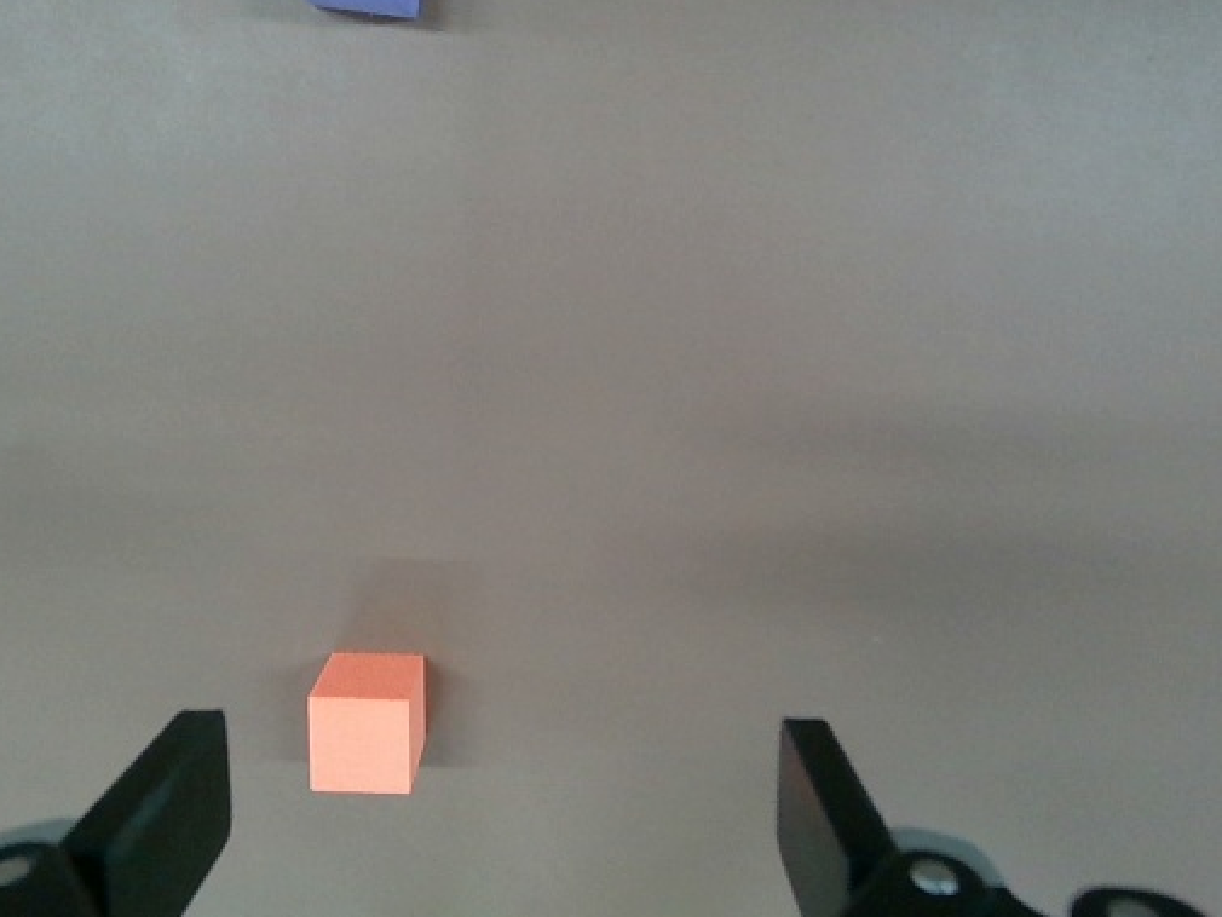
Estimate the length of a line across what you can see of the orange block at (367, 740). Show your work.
Actual span ~ 8.6 cm
Edge pixels: (367, 652), (367, 794)
Apparent span = 794 - 652 = 142 px
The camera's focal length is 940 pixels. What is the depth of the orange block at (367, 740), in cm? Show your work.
Depth = focal length * actual span / apparent span = 940 * 8.6 / 142 = 56.9 cm
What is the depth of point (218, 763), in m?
0.149
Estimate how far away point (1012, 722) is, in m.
0.626
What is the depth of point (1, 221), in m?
0.548
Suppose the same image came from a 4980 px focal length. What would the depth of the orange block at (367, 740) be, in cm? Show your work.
Depth = focal length * actual span / apparent span = 4980 * 8.6 / 142 = 301.6 cm
